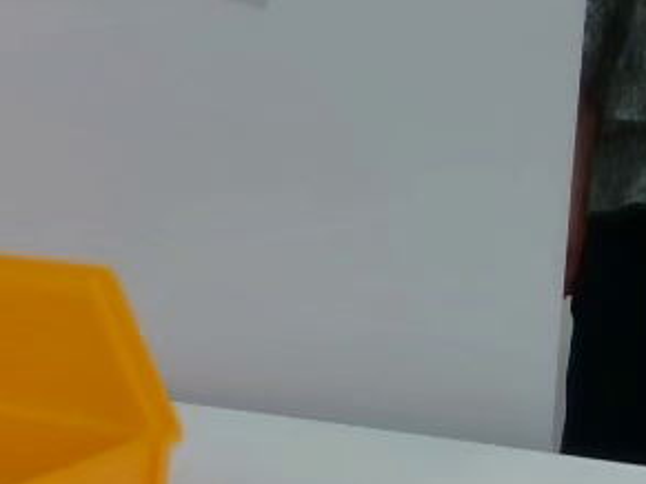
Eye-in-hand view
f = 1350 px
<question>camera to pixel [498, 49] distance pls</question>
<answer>82.3 cm</answer>
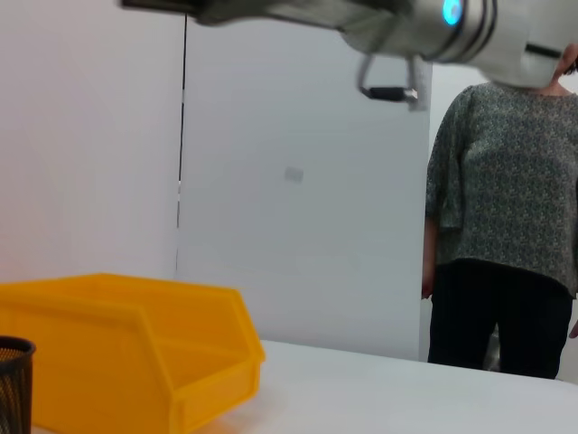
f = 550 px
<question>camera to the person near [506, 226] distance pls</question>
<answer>124.5 cm</answer>
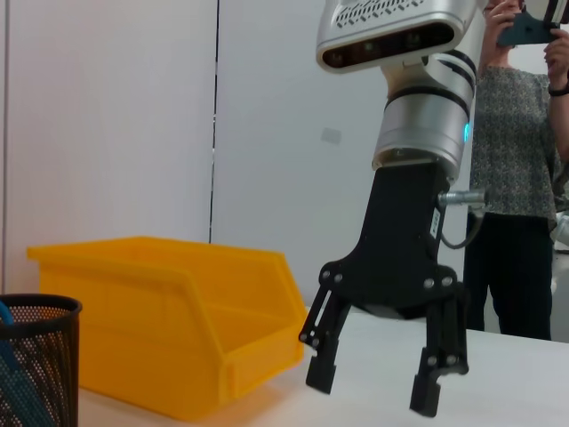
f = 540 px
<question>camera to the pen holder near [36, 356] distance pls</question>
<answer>31.4 cm</answer>
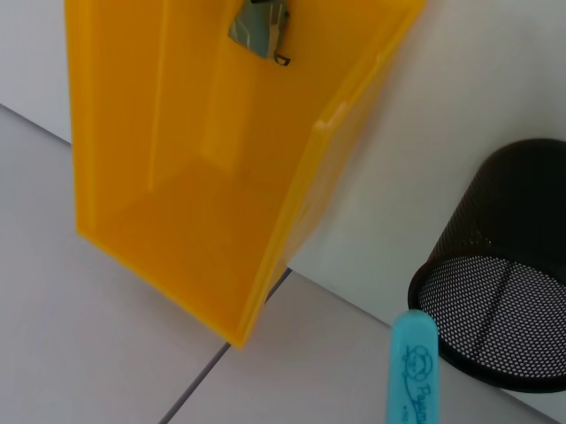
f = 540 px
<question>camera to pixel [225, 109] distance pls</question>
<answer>39.2 cm</answer>
